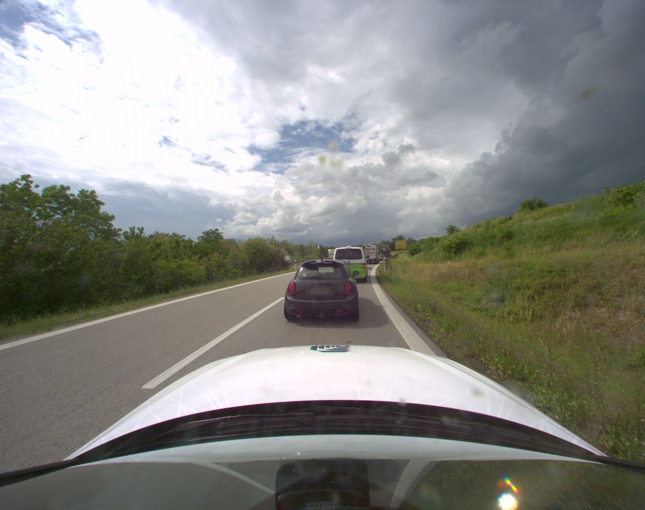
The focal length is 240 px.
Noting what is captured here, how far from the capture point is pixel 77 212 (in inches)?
638

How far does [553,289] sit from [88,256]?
17.2m

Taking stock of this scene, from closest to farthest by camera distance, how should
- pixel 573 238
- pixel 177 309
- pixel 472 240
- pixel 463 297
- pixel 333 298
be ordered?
pixel 333 298 → pixel 177 309 → pixel 463 297 → pixel 573 238 → pixel 472 240

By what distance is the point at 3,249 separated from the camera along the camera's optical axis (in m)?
8.32

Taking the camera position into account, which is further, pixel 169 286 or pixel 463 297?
pixel 169 286

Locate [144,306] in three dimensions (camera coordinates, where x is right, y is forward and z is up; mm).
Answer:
(-5725, 7591, -1654)

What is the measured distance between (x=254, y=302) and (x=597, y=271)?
9.61 meters

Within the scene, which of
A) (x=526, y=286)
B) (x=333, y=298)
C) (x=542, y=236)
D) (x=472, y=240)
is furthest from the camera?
(x=472, y=240)

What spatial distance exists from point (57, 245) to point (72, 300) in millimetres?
2570

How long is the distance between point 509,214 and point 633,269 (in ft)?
96.7

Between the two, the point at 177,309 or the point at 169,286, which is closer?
the point at 177,309

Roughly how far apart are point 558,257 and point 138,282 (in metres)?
19.3

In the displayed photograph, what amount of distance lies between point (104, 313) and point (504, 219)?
3733 cm

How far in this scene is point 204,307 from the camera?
716 centimetres

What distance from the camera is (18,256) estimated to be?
9043 mm

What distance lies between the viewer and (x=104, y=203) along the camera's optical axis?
17505 mm

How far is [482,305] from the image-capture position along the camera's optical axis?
740cm

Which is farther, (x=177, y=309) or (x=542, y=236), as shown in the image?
(x=542, y=236)

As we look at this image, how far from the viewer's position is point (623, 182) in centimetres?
1619

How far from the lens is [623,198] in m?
16.5

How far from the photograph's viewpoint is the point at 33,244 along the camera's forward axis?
9269 mm

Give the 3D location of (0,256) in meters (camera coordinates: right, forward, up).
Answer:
(-11.25, 8.30, -0.10)

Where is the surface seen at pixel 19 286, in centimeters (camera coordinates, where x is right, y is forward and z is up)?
(-1085, 851, -113)
